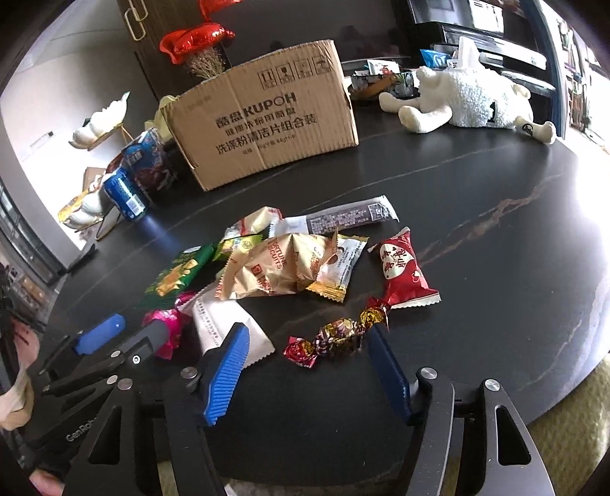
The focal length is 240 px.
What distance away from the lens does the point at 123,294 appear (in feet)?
0.77

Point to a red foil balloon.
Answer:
(195, 40)

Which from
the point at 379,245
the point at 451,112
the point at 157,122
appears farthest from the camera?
the point at 157,122

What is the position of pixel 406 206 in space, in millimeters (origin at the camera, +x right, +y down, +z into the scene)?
(87, -49, 192)

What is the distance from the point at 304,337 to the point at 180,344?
106mm

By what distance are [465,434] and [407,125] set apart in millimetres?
354

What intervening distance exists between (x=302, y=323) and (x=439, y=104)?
14.70 inches

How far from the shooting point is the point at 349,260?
162 millimetres

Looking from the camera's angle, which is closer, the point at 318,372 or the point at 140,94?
the point at 318,372

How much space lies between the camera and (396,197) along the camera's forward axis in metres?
0.20

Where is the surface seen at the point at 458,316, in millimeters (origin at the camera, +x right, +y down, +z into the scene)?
(92, 33, 121)

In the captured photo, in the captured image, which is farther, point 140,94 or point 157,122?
point 140,94

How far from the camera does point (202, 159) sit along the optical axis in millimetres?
276

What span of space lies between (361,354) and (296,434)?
0.199 ft

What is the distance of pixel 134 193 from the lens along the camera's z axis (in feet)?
1.15

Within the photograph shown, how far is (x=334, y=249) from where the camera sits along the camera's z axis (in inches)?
6.48

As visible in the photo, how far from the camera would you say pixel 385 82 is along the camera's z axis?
0.36 meters

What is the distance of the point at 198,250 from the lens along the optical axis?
0.687 ft
